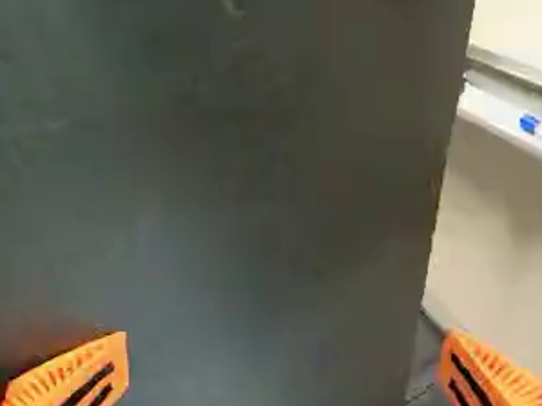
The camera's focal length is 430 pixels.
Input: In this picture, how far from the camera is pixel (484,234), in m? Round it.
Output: ~0.93 metres
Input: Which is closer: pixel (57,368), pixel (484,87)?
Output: pixel (57,368)
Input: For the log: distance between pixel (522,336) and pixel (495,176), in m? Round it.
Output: ~0.35 metres
